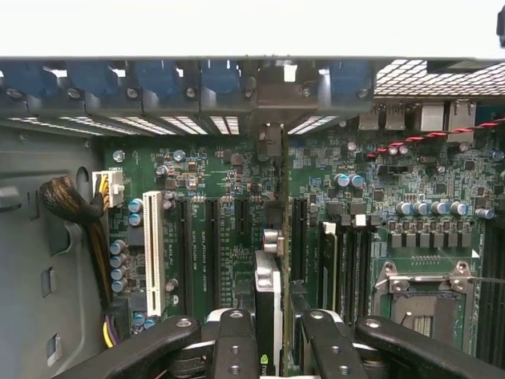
Compute the depth of the spot at column 172, row 303 in camera coordinates. (Unit: centimetres)
=> 23 cm
For this image, is the green motherboard at column 227, row 198 less than 33 cm away from the camera?
=> Yes
From this vantage point, how far off is the spot at column 174, row 49 in centimetres?
=> 7 cm
For this image, determine the depth of the spot at column 394, row 99. (Unit: centimetres)
=> 19 cm
From where this photo was taken, how far away is the spot at column 348, row 205 in centimetres?
=> 22 cm
